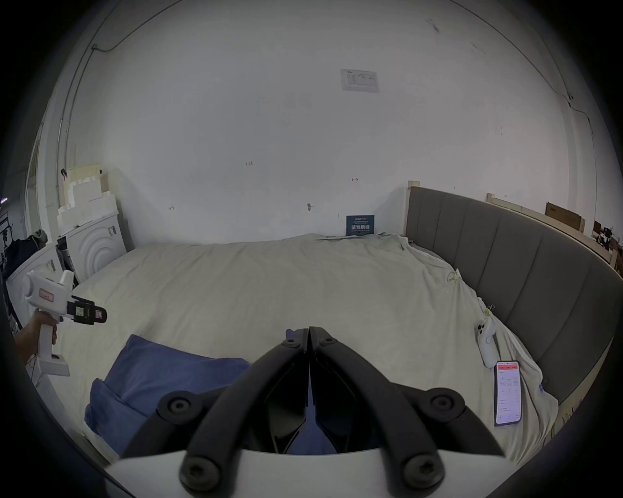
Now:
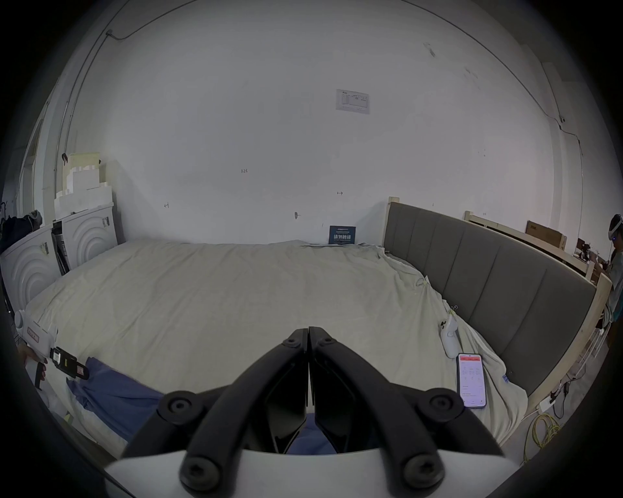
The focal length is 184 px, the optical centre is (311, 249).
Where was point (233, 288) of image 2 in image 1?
[243, 295]
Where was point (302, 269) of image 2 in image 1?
[319, 268]
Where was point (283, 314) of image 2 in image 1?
[300, 324]
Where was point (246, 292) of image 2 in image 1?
[257, 298]
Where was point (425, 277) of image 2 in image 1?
[456, 270]
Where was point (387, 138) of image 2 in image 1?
[400, 118]
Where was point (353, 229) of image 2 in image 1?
[372, 217]
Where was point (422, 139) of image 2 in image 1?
[437, 118]
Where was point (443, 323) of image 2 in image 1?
[480, 327]
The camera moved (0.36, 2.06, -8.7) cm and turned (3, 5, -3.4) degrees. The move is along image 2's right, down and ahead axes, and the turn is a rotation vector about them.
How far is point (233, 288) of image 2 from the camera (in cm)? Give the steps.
Same point in image 1: (243, 295)
Lens distortion: too large to triangulate
Estimated depth ≈ 61.4 cm
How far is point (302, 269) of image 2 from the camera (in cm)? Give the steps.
Same point in image 1: (319, 268)
Lens distortion: small
With the camera's turn undone = (319, 268) rotated by (-3, -5, 3.4) degrees = (302, 278)
Parallax in y = 278 - 269 = 9 px, too small to triangulate
Estimated depth ≈ 78.1 cm
